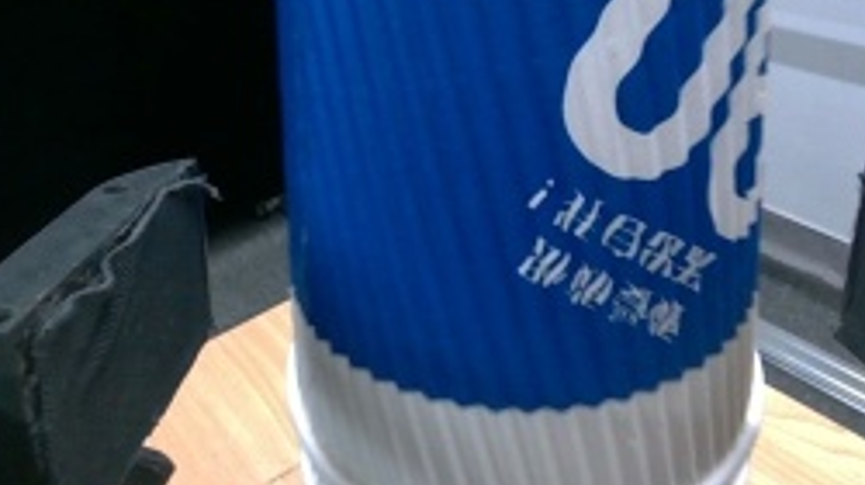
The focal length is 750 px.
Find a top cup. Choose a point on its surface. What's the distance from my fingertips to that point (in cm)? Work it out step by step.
Where the fingertips would meet: pixel (521, 188), depth ≈ 11.2 cm
Top cup: pixel (517, 161), depth ≈ 8.0 cm
Forward = object depth − fingertip depth = 8.0 − 11.2 = -3.2 cm
Right of the fingertips ≈ -0.3 cm
Down from the fingertips ≈ -0.5 cm
Total distance = √(forward² + right² + down²) = √((-3.2)² + (-0.3)² + (-0.5)²) = 3.3 cm
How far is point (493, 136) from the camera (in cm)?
8.0
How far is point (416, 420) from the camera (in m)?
0.094
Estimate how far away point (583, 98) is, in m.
0.078
